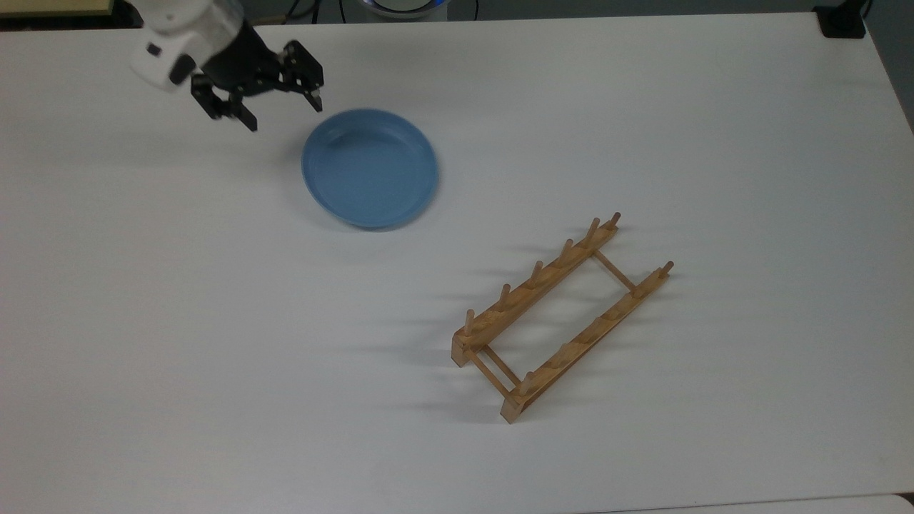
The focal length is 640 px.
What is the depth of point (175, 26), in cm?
62.4
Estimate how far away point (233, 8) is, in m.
0.657
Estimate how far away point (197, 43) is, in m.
0.640
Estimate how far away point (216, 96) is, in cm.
79.4
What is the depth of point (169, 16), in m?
0.613
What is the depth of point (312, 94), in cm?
79.8
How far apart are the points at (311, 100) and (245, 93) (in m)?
0.079
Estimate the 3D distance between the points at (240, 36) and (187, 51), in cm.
6.4
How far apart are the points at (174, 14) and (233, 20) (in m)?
0.062
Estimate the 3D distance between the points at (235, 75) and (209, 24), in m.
0.075
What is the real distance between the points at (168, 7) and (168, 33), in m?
0.033
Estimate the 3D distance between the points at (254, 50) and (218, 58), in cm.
4.3
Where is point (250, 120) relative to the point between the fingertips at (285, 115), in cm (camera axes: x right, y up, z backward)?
-4.4, -0.8, 0.6
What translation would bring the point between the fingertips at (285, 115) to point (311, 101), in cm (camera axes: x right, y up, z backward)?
4.1, 1.0, 3.1
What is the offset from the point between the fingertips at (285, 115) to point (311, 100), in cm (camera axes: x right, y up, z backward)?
4.2, 1.1, 3.5
